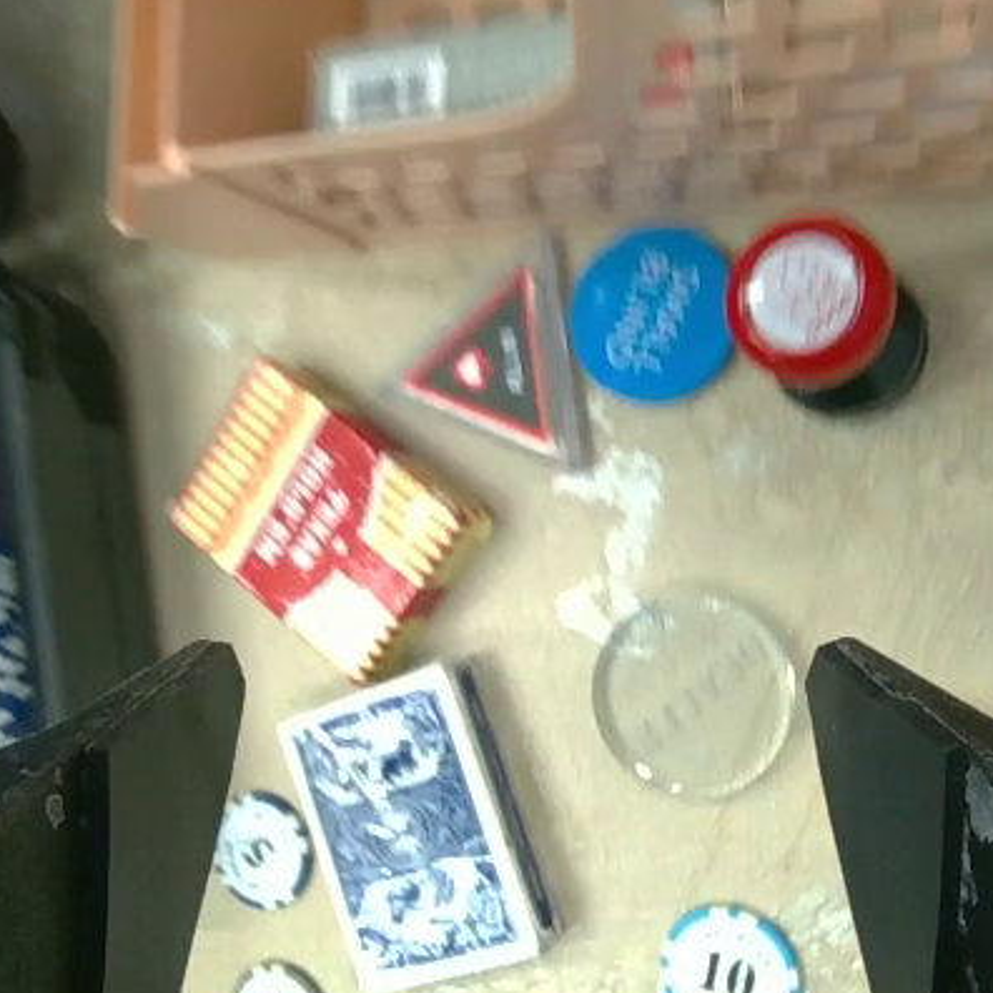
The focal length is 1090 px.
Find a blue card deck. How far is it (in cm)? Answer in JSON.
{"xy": [392, 753], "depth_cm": 33.0}
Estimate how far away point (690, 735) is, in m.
0.309
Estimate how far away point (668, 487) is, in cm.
31.3
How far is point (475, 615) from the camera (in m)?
0.338
